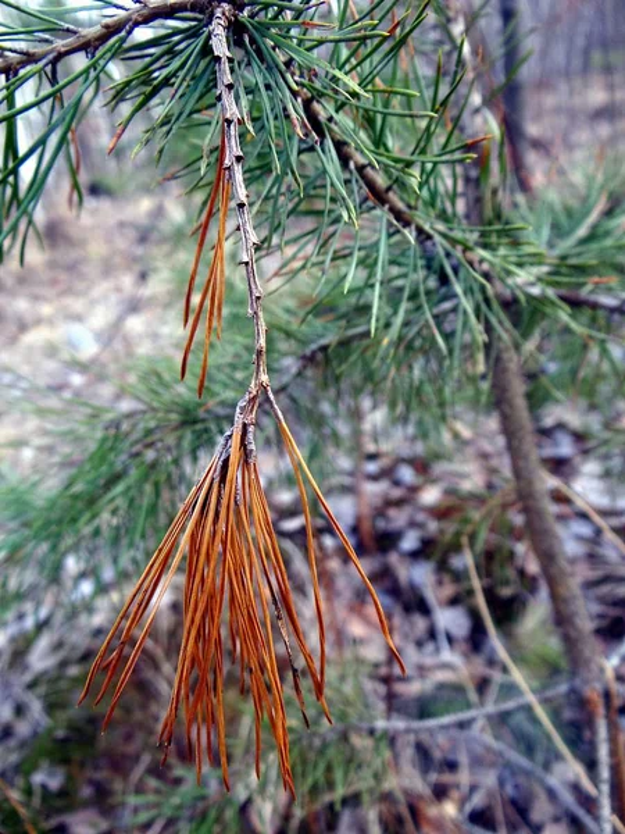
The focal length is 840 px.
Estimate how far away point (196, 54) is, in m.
0.427
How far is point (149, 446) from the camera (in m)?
0.617
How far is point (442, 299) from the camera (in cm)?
60.2
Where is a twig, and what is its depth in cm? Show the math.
Position in the image: (517, 674)
Opposite edges: (461, 541), (592, 794)
Apparent size = √((592 - 461)² + (794 - 541)²) = 285 px
True size ≈ 22.0 cm
Distance from the camera = focal length · true size / apparent size = 840 · 22.0 / 285 = 64.8 cm
